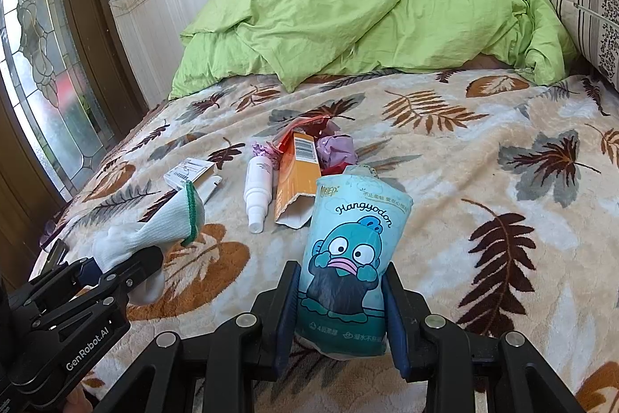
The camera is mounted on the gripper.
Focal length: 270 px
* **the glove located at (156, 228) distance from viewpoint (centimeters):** 15
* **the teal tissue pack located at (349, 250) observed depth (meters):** 0.10
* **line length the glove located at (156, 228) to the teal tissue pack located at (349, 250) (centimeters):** 13
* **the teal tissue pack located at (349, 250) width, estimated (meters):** 0.03
